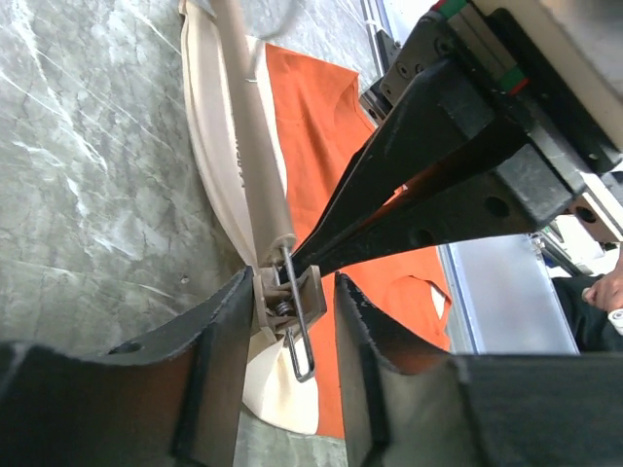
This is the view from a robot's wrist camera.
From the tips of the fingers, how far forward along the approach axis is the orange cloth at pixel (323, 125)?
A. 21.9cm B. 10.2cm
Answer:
A. 21.9cm
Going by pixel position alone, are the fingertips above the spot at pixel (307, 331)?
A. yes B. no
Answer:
A. yes
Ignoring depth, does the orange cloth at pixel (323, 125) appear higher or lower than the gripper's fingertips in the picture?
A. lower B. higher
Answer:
B. higher
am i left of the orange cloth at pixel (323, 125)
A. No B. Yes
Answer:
B. Yes
